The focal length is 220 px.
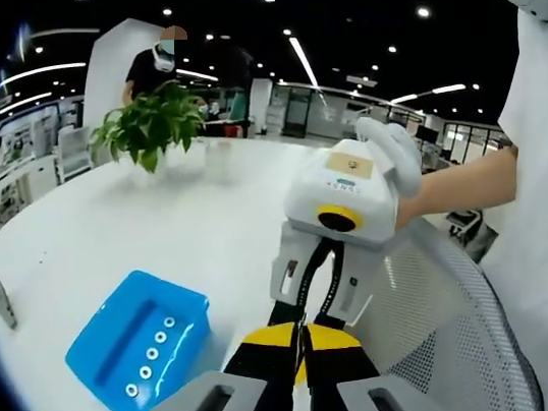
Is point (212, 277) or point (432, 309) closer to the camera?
point (432, 309)

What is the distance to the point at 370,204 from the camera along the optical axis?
10.1cm

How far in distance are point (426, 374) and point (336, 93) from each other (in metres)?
5.453

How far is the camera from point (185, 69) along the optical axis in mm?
3882

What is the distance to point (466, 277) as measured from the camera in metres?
0.137

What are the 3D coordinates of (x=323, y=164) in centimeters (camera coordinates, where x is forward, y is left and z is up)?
(11.3, -2.6, 2.3)

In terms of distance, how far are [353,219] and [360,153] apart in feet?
0.126

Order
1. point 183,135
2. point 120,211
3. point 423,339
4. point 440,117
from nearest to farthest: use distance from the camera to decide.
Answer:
point 423,339 → point 120,211 → point 183,135 → point 440,117

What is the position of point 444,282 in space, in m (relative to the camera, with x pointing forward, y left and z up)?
(0.162, -0.177, -0.079)

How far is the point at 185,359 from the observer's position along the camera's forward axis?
162 mm

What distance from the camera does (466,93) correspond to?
253.7cm

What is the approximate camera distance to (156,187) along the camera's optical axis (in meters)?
0.622

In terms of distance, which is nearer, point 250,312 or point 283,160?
point 250,312

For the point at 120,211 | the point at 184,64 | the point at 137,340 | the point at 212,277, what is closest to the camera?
the point at 137,340

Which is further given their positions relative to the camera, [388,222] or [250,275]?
[250,275]

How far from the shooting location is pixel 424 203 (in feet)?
0.662

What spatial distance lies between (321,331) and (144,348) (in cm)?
22.4

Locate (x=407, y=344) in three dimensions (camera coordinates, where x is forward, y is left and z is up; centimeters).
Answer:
(16.6, -14.3, -15.4)

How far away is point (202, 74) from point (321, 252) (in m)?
5.537

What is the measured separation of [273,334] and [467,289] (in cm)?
18.7

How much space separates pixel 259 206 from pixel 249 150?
774mm

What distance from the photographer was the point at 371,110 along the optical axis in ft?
14.740

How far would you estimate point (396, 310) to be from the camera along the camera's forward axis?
0.206 meters
